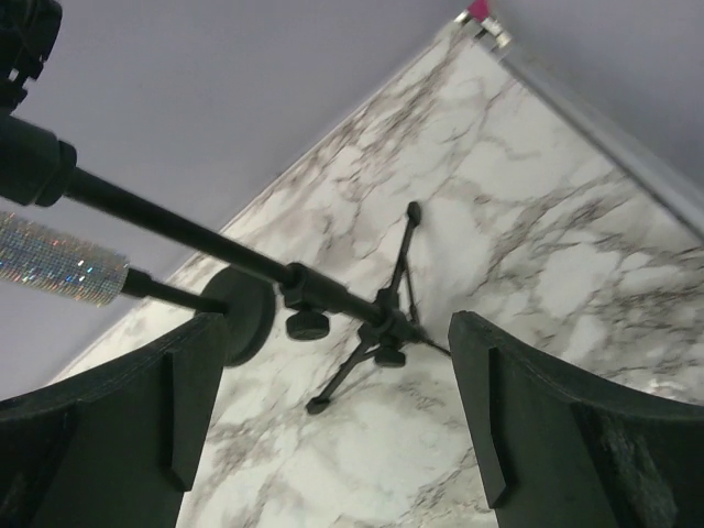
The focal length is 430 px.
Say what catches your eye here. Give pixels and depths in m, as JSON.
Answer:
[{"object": "tripod pole", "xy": [209, 243], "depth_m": 0.169}]

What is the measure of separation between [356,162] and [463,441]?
0.275 m

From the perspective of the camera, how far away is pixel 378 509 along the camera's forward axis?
0.312m

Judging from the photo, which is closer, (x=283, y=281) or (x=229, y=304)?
(x=283, y=281)

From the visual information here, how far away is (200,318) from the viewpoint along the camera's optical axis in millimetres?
133

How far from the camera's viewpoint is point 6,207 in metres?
0.410

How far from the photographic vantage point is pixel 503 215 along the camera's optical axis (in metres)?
0.335

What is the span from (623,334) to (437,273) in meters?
0.135

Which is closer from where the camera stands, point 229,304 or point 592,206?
point 592,206

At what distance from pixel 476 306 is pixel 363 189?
165mm

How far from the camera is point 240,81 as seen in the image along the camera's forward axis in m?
0.406

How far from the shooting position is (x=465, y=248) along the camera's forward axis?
0.342 meters

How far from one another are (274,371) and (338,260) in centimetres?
12.0

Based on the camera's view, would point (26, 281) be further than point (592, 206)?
No

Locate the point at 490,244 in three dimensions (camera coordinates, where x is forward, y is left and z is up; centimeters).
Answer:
(33.2, -10.4, 1.7)

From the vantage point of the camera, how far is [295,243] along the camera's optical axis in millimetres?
445

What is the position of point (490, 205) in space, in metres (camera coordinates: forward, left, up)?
(0.343, -0.107, 0.049)

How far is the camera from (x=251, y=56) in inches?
15.44
